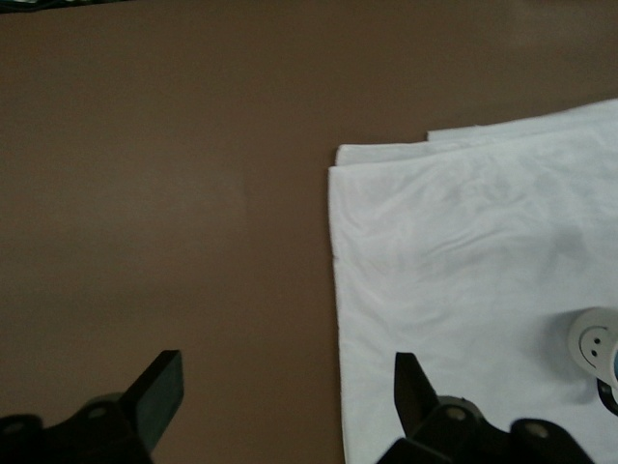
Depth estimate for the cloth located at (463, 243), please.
It's roughly 0.482 m from the lens.

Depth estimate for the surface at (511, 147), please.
It's roughly 0.468 m from the lens.

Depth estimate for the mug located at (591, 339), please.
It's roughly 0.443 m from the lens.

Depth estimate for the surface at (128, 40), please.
It's roughly 0.477 m from the lens.

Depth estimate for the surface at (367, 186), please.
It's roughly 0.479 m from the lens.

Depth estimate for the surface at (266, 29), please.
It's roughly 0.470 m from the lens.

